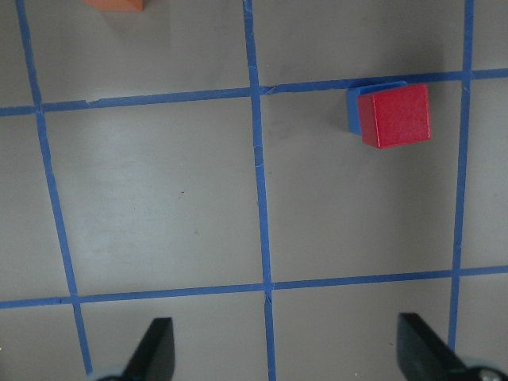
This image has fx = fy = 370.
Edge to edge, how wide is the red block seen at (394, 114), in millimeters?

64

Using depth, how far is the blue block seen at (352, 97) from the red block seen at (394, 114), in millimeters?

76

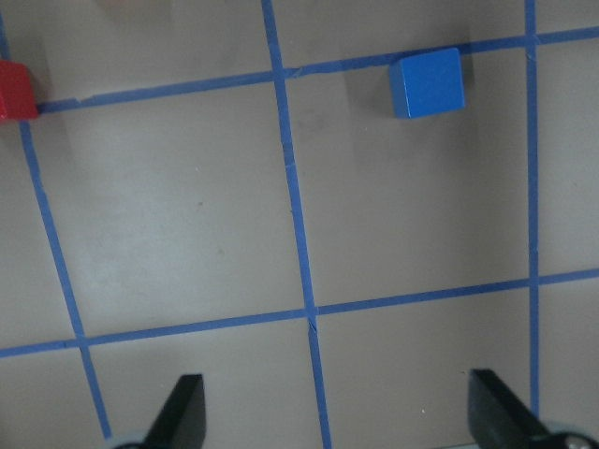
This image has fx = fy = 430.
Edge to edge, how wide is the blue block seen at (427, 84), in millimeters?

61

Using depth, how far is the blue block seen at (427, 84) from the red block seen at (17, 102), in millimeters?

355

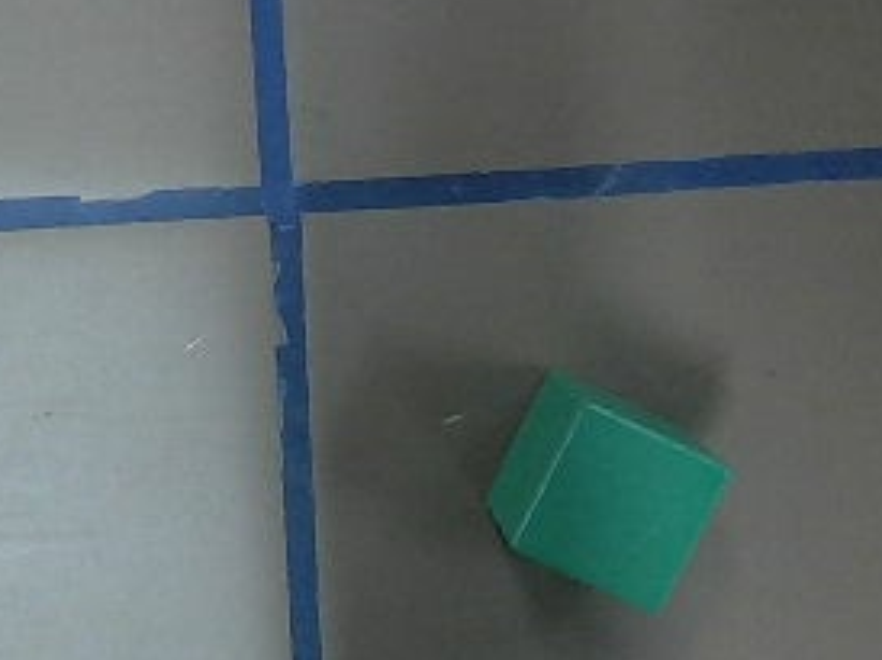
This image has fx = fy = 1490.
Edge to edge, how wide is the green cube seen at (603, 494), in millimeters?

63

